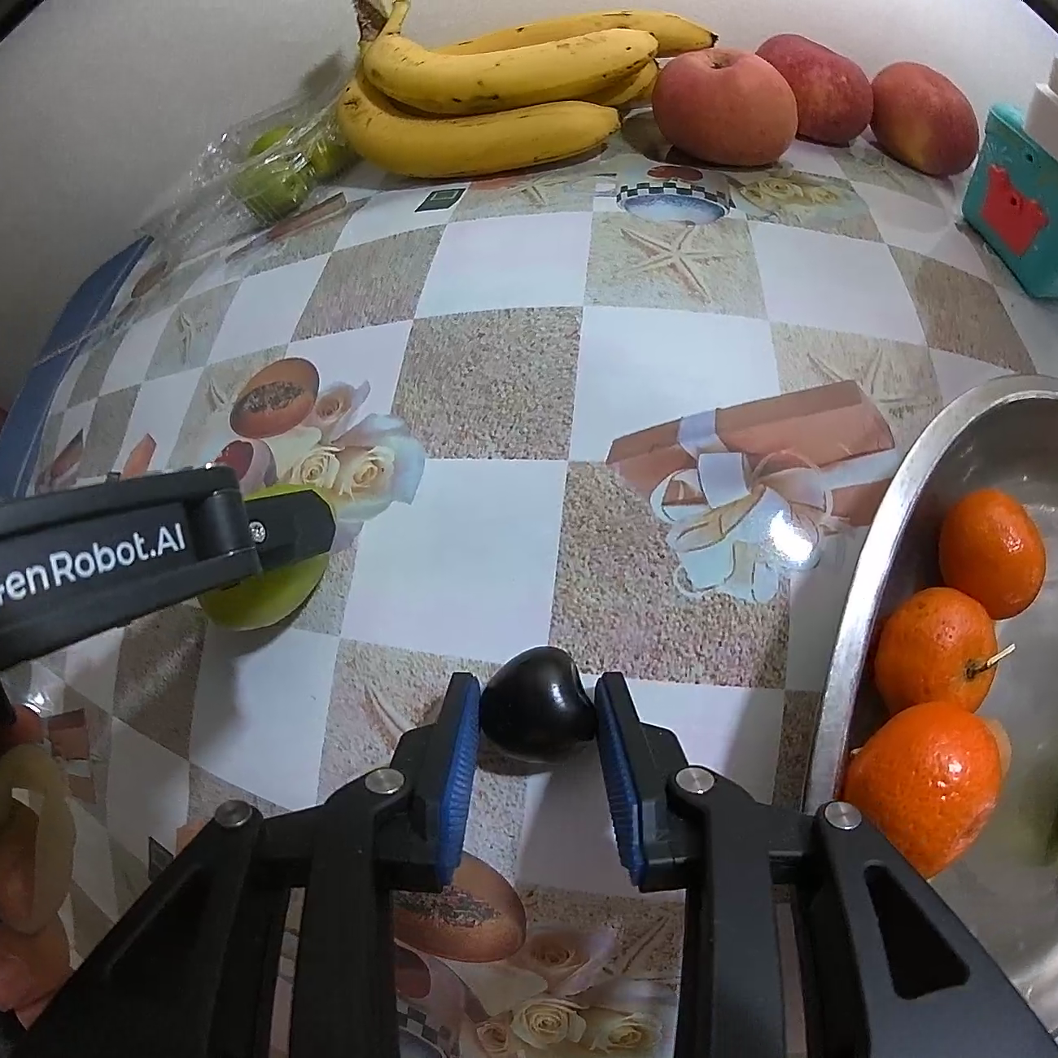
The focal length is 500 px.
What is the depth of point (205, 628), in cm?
16.5
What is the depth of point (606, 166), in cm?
19.2
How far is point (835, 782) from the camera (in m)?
0.082
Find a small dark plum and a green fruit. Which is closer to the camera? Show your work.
Small dark plum: at (535, 710), depth ~ 11.2 cm
Green fruit: at (269, 596), depth ~ 13.3 cm
Depths: 11.2 < 13.3
Closer to the camera: small dark plum
